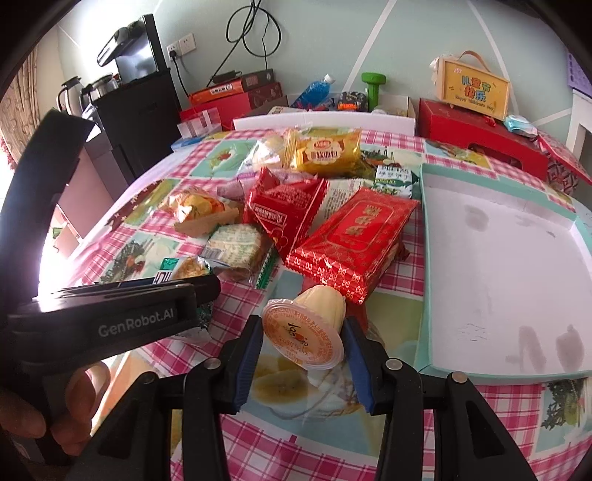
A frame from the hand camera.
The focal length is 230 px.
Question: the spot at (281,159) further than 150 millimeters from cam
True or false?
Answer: true

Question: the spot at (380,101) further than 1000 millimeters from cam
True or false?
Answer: false

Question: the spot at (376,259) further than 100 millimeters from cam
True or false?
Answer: true

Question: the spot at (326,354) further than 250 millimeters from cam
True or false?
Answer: false

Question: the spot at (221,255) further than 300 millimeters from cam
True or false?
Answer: false

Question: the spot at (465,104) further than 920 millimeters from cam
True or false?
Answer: false

